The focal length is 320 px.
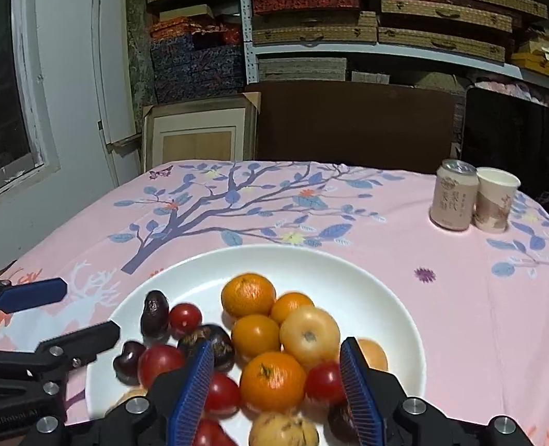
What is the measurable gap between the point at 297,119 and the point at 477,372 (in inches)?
49.55

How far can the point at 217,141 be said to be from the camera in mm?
1417

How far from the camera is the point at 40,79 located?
1004 mm

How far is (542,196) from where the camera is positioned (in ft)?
3.120

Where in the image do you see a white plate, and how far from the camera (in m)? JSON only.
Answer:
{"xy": [379, 295], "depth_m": 0.259}

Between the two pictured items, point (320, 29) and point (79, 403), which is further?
point (320, 29)

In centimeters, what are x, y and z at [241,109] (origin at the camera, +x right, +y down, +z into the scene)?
(-14.6, -50.5, 135.3)

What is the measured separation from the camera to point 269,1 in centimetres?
107.0

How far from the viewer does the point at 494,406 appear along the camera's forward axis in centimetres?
17.1

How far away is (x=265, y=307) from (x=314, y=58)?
1279mm

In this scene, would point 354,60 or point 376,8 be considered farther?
point 354,60

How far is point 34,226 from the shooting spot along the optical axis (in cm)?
111.1

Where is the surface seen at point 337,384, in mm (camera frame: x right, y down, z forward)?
(38, 96, 171)

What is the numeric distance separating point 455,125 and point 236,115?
0.932 m

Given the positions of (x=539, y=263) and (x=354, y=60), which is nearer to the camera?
(x=539, y=263)

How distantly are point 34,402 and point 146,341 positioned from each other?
17.0 centimetres

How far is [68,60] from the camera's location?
1.096 meters

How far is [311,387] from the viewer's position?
17.6 cm

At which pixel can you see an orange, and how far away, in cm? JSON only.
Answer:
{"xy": [272, 380], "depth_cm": 17.9}
